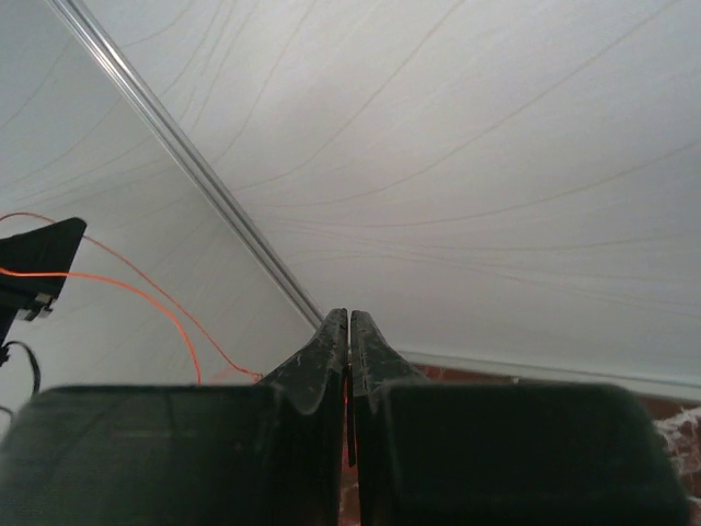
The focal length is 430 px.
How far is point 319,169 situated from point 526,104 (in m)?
0.311

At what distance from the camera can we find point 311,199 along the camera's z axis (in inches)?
27.67

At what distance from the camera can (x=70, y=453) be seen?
0.031m

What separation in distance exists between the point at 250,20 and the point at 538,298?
523mm

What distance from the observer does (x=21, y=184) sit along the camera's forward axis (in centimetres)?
61.5

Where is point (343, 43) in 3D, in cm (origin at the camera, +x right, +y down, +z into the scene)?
(-1.1, -24.4, 46.7)

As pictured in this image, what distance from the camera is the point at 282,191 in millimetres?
728

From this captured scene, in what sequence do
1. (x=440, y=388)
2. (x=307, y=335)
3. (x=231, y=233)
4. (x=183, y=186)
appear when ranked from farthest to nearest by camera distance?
(x=307, y=335) > (x=231, y=233) > (x=183, y=186) > (x=440, y=388)

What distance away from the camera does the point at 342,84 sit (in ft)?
1.669

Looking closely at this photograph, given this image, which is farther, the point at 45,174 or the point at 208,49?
the point at 45,174

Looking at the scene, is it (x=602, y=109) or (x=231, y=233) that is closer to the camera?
(x=602, y=109)

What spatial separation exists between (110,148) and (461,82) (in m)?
0.575

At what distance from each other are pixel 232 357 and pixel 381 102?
576mm

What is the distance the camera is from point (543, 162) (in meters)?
0.455

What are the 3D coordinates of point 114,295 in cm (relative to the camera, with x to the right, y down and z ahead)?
(-39.1, 4.7, 69.8)

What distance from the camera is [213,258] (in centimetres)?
82.6

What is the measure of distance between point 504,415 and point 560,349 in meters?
0.717

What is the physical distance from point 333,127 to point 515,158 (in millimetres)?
235

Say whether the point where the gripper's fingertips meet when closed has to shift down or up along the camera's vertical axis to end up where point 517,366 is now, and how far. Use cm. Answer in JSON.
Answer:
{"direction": "down", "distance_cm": 15.5}

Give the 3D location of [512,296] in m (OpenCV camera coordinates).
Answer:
(0.235, 0.044, 0.634)

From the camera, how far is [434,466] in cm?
3.0

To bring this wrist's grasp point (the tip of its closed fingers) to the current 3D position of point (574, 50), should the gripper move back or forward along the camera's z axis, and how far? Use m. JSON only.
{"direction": "forward", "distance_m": 0.217}

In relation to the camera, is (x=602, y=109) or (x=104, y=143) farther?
(x=104, y=143)

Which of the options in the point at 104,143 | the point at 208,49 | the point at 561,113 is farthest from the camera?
the point at 104,143

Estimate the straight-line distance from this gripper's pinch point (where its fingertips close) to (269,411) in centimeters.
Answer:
11.6

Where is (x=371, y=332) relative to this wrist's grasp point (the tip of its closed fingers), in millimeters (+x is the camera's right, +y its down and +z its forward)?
(11, 0, -32)

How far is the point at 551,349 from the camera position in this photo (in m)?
0.677
